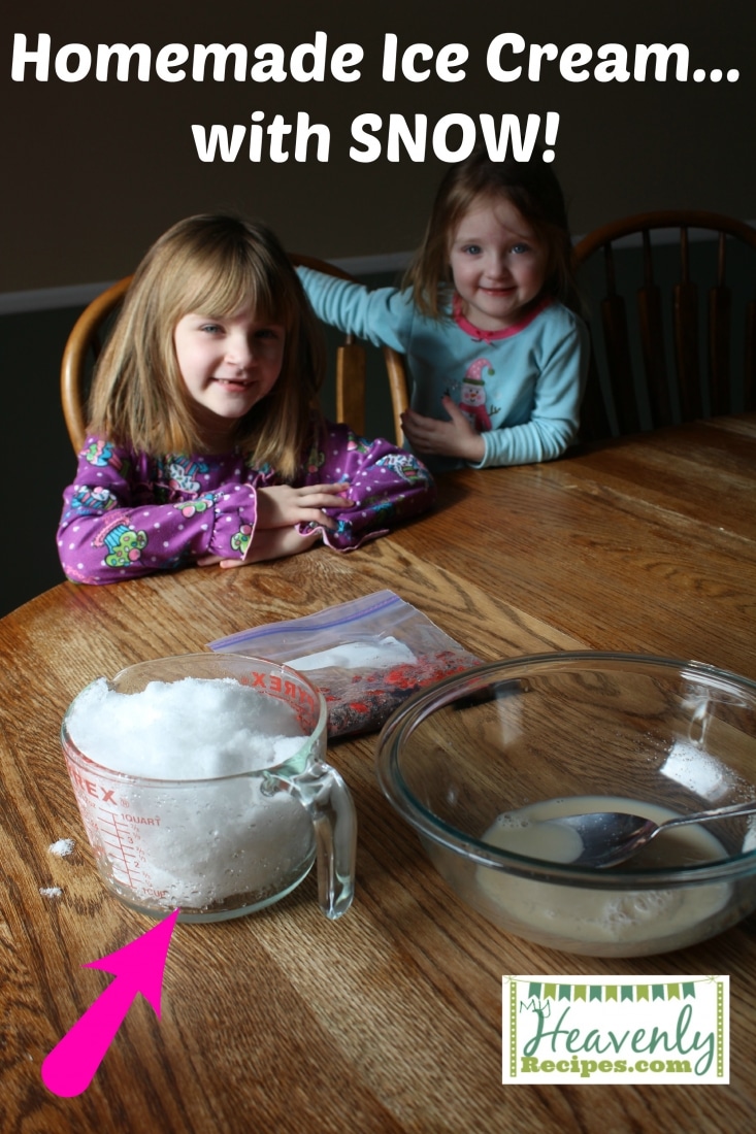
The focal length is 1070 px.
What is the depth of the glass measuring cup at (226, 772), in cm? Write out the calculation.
Edges: (73, 787), (349, 789)
Actual size ≈ 14.4 cm
Size in the image = √((349 - 73)² + (789 - 787)²) = 276 px
Distance from the camera = focal length · actual size / size in the image = 1070 · 14.4 / 276 = 55.8 cm
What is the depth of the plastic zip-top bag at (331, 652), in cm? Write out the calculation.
Edges: (209, 645), (481, 662)
Actual size ≈ 21.8 cm
Size in the image = √((481 - 209)² + (662 - 645)²) = 273 px
Distance from the camera = focal length · actual size / size in the image = 1070 · 21.8 / 273 = 85.4 cm
